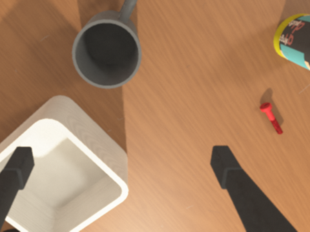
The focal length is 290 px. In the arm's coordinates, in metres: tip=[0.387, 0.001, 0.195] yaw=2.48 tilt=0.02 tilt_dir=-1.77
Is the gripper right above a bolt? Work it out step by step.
Bolt: pixel (271, 117)
Going straight down, the gripper lands at: (123, 37)
Offset right in the image ≈ 0.207 m
Offset up in the image ≈ -0.108 m
Image right, in the arm's axes = (cos(yaw), sin(yaw)) = (cos(2.48), sin(2.48)) = (-0.789, 0.614)
Image up, in the arm's axes = (-sin(yaw), cos(yaw)) = (-0.614, -0.789)
Move = offset right × image right + offset up × image up = 0.207 × (-0.789, 0.614) + (-0.108) × (-0.614, -0.789) = (-0.097, 0.212) m
Target = tip + move = (0.387, 0.001) + (-0.097, 0.212) = (0.290, 0.213) m
Distance to move = √((-0.097)² + 0.212²) = 0.233 m
Lined up (within 0.02 m)? 0.233 ≥ 0.02, so no
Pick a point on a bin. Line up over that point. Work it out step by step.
Bin: pixel (61, 170)
Going straight down, the gripper lands at: (123, 37)
Offset right in the image ≈ -0.099 m
Offset up in the image ≈ -0.206 m
Image right, in the arm's axes = (cos(yaw), sin(yaw)) = (cos(2.48), sin(2.48)) = (-0.789, 0.614)
Image up, in the arm's axes = (-sin(yaw), cos(yaw)) = (-0.614, -0.789)
Move = offset right × image right + offset up × image up = -0.099 × (-0.789, 0.614) + (-0.206) × (-0.614, -0.789) = (0.205, 0.102) m
Target = tip + move = (0.387, 0.001) + (0.205, 0.102) = (0.592, 0.103) m
Distance to move = √(0.205² + 0.102²) = 0.229 m
Already lined up (within 0.02 m)? 0.229 ≥ 0.02, so no
